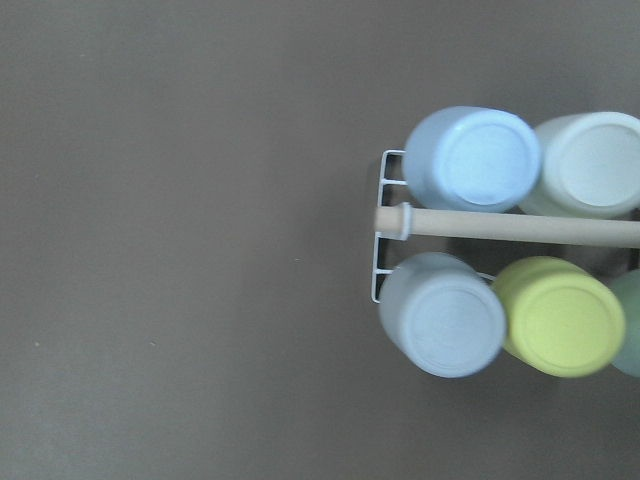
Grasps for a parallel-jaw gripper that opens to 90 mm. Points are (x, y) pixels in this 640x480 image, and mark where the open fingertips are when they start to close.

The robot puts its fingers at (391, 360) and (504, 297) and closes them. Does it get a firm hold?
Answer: Yes

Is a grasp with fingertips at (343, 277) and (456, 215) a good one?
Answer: No

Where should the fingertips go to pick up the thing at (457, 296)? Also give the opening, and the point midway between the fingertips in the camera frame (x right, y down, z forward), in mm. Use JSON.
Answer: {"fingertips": [[394, 363], [481, 255]], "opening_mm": 90, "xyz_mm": [76, 44, 303]}

